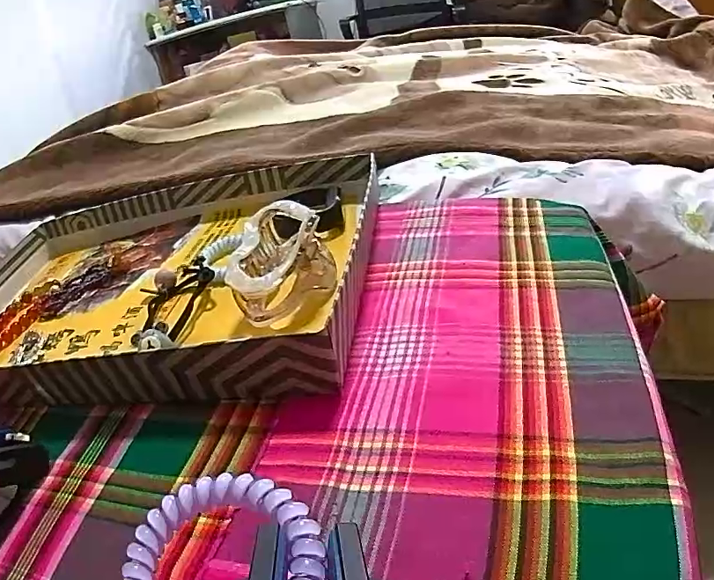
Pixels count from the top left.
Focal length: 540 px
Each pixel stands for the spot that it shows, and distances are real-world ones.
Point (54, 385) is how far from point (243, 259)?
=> Roughly 4.9 inches
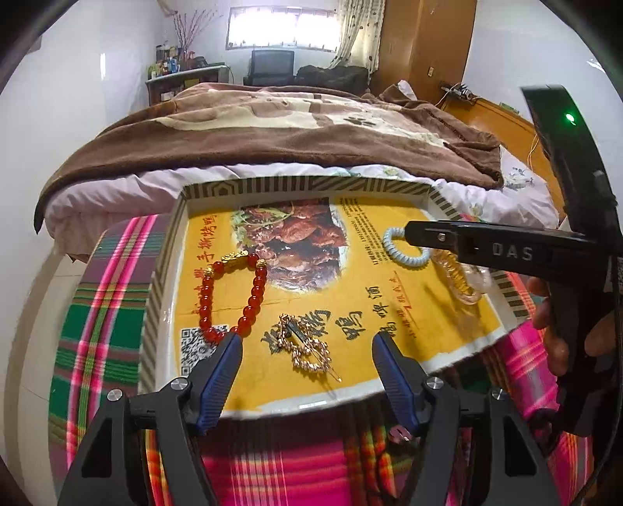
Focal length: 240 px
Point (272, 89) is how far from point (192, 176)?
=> Roughly 53.0 inches
